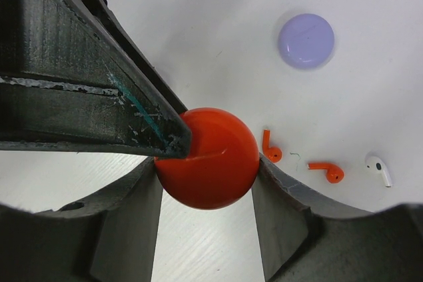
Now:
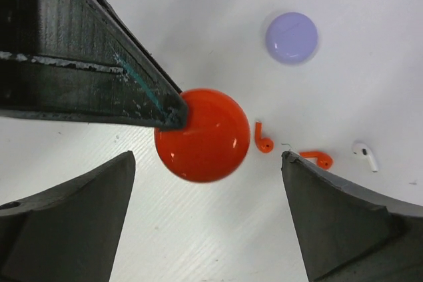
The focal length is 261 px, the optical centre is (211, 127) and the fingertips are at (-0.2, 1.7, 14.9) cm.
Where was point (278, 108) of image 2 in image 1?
[288, 116]
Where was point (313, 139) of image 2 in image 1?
[324, 150]
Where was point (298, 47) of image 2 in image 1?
[313, 51]
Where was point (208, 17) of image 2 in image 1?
[217, 15]
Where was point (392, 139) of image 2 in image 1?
[408, 153]
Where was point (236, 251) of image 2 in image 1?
[238, 261]
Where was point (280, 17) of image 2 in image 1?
[294, 18]
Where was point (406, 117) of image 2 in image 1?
out of view
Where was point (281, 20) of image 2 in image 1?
[295, 22]
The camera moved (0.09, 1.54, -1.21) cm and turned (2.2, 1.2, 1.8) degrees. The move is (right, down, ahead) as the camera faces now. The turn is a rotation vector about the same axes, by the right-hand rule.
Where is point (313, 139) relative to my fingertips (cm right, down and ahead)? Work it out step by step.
Same point in image 1: (324, 150)
Lens distortion: small
With the camera's turn undone = (324, 150) rotated by (-2.2, -1.2, -1.8) degrees = (319, 156)
Shift in y = 156 - 139 = 17 px
Pixels from centre = 156 - 127 = 29 px
Depth = (focal length · move down - pixels from centre · move ahead) / shift = (261 · 1.54 - 29 · (-1.21)) / 17 = (401.94 - (-35.09)) / 17 = 437.03 / 17 = 25.7 cm
Right of the camera = (x - centre x) · depth / focal length = (313 - 211) · 25.7 / 261 = 10.0 cm
Down from the camera = (y - centre y) · depth / focal length = (139 - 127) · 25.7 / 261 = 1.2 cm
Offset = (right, down, depth) - fingertips = (10.0, 1.2, 25.7) - (-0.2, 1.7, 14.9) = (10.2, -0.5, 10.8) cm
If I closed now, would that point be between the fingertips? no
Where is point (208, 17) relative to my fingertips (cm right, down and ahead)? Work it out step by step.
Same point in image 1: (217, 15)
Lens distortion: small
With the camera's turn undone = (217, 15) rotated by (-2.2, -1.2, -1.8) degrees = (208, 27)
Shift in y = 27 - 17 = 10 px
Pixels from centre = 27 - 127 = -100 px
Depth = (focal length · move down - pixels from centre · move ahead) / shift = (261 · 1.54 - (-100) · (-1.21)) / 10 = (401.94 - 121) / 10 = 280.94 / 10 = 28.1 cm
Right of the camera ≈ -0.3 cm
Down from the camera ≈ -12.0 cm
Offset = (right, down, depth) - fingertips = (-0.3, -12.0, 28.1) - (-0.2, 1.7, 14.9) = (-0.1, -13.7, 13.2) cm
If I closed now, would that point be between the fingertips? no
